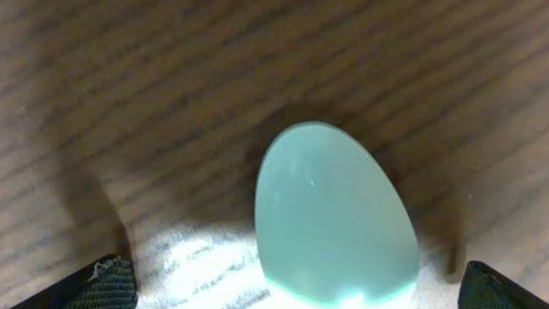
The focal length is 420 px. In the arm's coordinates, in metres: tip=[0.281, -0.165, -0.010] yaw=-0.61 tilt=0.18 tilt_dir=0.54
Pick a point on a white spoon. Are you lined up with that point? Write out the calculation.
White spoon: pixel (335, 213)
Where the gripper would land: (289, 293)
Error right in the picture ≈ 0.008 m
Error up in the picture ≈ 0.022 m
Picture right, in the arm's axes = (cos(yaw), sin(yaw)) = (cos(-0.61), sin(-0.61)) = (0.820, -0.573)
Picture up, in the arm's axes = (-sin(yaw), cos(yaw)) = (0.573, 0.820)
Move = error right × picture right + error up × picture up = 0.008 × (0.820, -0.573) + 0.022 × (0.573, 0.820) = (0.019, 0.013) m
New position = tip + move = (0.281, -0.165) + (0.019, 0.013) = (0.300, -0.152) m
Length of the move = √(0.019² + 0.013²) = 0.023 m
Lined up (within 0.02 m)? 0.023 ≥ 0.02, so no
